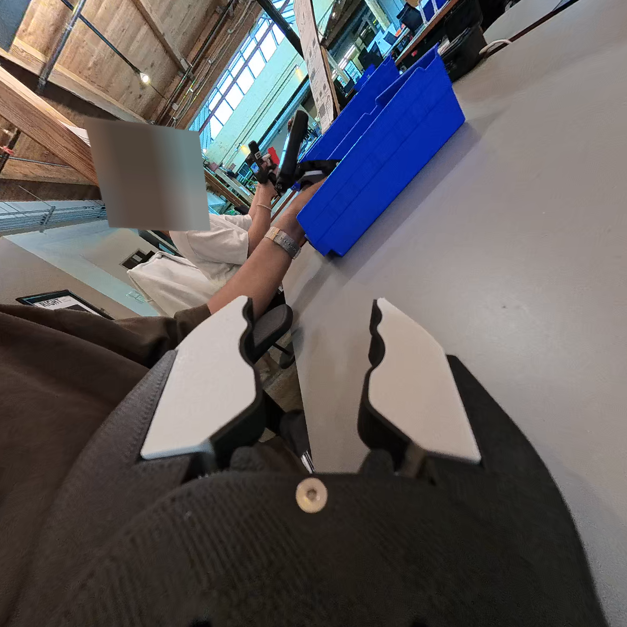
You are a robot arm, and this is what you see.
the blue bin at (390, 163) observed depth	0.383 metres
the grey watch strap at (285, 241) or the surface at (59, 369) in front	The surface at (59, 369)
camera range to the grey table at (508, 271)	0.180 metres
nearer of the surface at (440, 3) and the surface at (559, 74)	The surface at (559, 74)
the brown sleeve at (68, 356) camera distance	0.275 metres
Euclidean the blue bin at (390, 163)–the brown sleeve at (68, 356)	0.466 metres
